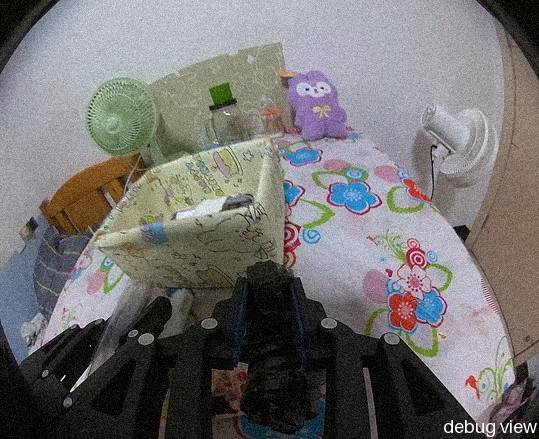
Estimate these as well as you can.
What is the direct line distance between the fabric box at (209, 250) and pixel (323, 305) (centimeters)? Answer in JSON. {"value_cm": 11.4}
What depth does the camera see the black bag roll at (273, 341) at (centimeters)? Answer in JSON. {"value_cm": 10.4}
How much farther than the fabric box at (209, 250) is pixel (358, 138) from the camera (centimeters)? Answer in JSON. {"value_cm": 27.1}
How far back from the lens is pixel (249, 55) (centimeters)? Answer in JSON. {"value_cm": 43.1}
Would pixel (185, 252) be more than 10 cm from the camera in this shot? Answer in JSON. {"value": true}
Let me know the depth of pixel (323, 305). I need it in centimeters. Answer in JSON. {"value_cm": 17.7}
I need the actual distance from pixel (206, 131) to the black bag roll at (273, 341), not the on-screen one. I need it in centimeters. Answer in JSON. {"value_cm": 65.2}
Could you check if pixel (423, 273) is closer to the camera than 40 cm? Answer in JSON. {"value": true}
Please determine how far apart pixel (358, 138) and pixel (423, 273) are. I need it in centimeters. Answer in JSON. {"value_cm": 38.7}
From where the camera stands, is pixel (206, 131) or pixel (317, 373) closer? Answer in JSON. {"value": "pixel (317, 373)"}
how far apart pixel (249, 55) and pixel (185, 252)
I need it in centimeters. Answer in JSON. {"value_cm": 57.9}
